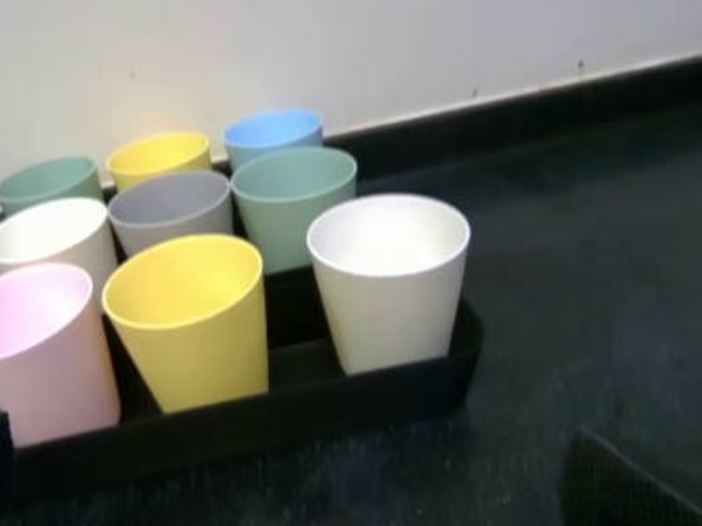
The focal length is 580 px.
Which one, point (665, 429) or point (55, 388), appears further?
point (665, 429)

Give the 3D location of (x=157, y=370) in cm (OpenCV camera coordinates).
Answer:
(-8.7, 4.9, 24.9)

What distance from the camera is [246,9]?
1.428 ft

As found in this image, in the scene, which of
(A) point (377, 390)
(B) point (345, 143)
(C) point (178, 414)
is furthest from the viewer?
(B) point (345, 143)

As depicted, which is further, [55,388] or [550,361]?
[550,361]

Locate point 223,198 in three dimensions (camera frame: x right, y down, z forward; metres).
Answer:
(-0.076, -0.038, 0.334)

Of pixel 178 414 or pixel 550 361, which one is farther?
pixel 550 361

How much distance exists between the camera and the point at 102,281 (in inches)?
12.83

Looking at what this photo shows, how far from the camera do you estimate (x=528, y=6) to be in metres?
0.510

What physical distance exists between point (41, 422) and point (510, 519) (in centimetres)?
20.7

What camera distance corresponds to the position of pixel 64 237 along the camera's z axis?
33.6 centimetres

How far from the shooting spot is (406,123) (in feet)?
1.681

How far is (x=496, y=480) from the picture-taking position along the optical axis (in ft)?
0.864

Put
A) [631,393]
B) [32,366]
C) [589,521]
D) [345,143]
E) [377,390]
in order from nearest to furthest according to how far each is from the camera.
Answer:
[589,521], [32,366], [377,390], [631,393], [345,143]

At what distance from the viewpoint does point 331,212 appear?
0.295 meters

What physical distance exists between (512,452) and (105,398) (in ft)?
0.638

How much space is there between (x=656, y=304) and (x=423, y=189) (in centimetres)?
20.6

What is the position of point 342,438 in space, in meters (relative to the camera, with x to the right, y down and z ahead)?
(-0.005, 0.087, 0.287)

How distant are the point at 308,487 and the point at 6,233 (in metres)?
0.233

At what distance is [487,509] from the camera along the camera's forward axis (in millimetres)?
251

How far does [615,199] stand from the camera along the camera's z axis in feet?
1.541

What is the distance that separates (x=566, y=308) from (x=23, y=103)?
407mm

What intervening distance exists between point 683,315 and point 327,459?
0.713ft
